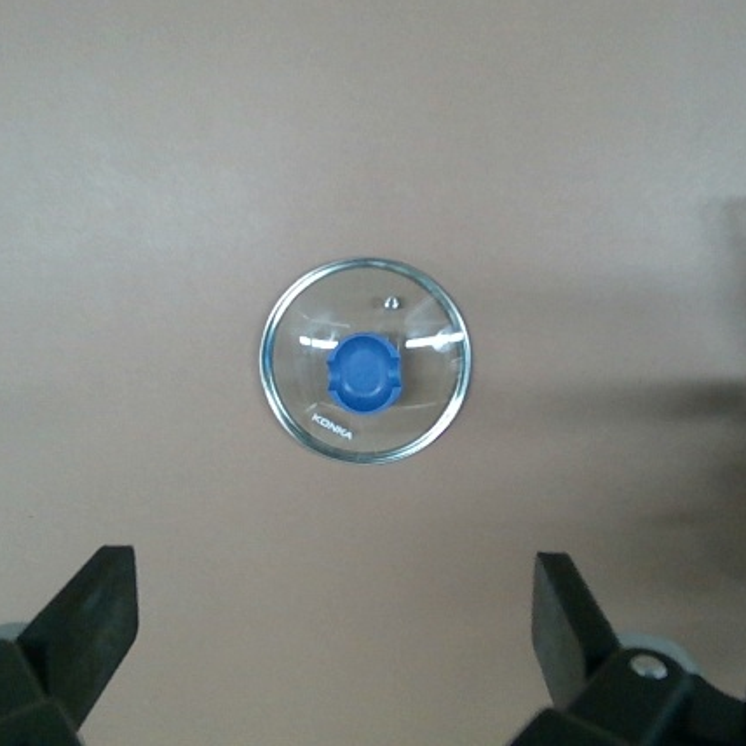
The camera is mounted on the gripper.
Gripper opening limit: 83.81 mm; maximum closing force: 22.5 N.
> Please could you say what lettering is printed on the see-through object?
The word KONKA in white
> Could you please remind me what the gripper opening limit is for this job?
The gripper opening limit is 83.81 mm.
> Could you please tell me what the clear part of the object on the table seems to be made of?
It seems to be made of transparent glass.
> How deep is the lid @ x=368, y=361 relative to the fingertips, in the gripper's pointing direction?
342 mm
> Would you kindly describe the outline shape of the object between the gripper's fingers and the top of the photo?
Round, like a circle
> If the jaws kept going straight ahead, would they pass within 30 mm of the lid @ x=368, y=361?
yes
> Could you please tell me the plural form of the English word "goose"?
Geese
